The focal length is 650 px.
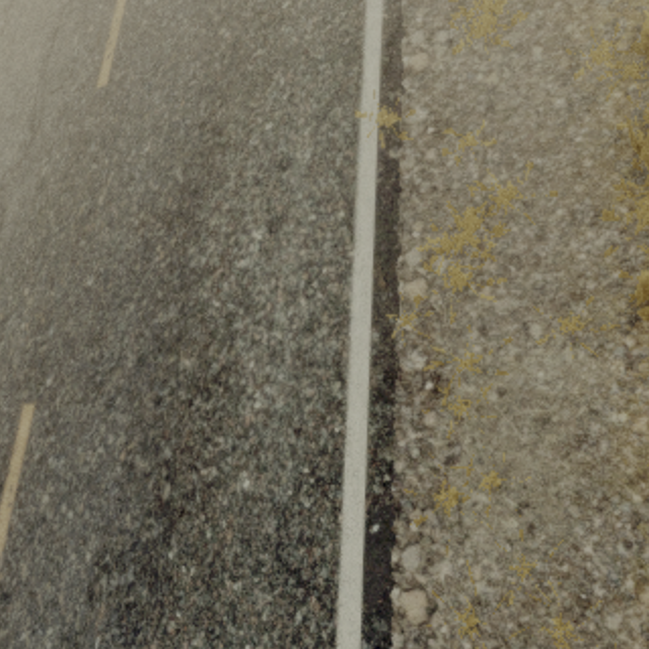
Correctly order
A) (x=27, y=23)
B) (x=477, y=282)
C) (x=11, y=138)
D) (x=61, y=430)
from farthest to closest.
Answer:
1. (x=27, y=23)
2. (x=11, y=138)
3. (x=61, y=430)
4. (x=477, y=282)

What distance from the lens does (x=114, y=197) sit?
7087 millimetres

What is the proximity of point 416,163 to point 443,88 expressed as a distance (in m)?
0.78

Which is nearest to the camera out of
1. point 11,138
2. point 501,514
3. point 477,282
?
point 501,514

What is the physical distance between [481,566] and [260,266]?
10.0 feet

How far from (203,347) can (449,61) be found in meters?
3.41

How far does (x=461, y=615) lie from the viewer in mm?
4233

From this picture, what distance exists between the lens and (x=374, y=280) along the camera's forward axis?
17.5 ft

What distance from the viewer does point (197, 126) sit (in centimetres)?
688

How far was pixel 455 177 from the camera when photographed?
216 inches

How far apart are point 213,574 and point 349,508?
3.98ft

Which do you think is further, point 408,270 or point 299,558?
point 408,270

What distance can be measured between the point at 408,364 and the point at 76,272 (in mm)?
3947

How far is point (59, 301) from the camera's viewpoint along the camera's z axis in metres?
6.89

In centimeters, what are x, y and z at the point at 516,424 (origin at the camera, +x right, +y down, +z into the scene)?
(131, 69, 456)

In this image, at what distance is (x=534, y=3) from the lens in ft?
18.9

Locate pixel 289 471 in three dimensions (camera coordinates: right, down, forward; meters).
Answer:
(-0.28, 1.14, 5.00)

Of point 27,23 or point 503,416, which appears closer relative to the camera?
point 503,416

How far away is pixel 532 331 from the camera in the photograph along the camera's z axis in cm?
474

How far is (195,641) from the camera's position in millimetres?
4810

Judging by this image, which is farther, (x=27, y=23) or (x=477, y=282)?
(x=27, y=23)

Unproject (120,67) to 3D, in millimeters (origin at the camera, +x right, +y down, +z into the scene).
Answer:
(-2550, -3192, 7944)

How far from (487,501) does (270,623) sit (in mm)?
1769
